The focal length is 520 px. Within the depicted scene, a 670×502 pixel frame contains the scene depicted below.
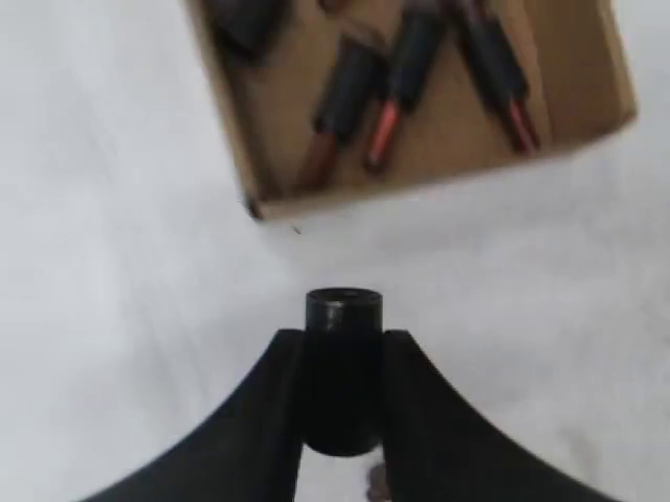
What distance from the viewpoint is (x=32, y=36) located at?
212mm

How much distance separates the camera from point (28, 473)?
0.199m

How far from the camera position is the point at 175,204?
21.4 centimetres

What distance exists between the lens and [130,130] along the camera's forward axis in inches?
8.43

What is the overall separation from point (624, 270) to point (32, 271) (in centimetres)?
25.0

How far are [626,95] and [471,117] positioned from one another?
0.059m

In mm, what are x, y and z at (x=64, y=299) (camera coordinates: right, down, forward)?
(-107, 28, 206)

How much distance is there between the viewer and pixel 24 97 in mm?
210

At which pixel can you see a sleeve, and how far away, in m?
[344, 382], 0.105 m

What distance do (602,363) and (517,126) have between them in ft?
0.361

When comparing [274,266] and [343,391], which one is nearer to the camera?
[343,391]

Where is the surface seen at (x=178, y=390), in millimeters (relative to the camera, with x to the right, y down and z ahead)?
(-63, 65, 207)

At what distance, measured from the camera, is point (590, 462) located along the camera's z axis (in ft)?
0.729

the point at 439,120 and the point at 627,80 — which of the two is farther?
the point at 439,120

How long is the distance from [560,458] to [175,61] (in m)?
0.233

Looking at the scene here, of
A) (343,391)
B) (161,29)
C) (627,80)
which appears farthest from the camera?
(161,29)

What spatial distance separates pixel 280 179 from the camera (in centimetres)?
21.7

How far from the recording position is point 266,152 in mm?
217
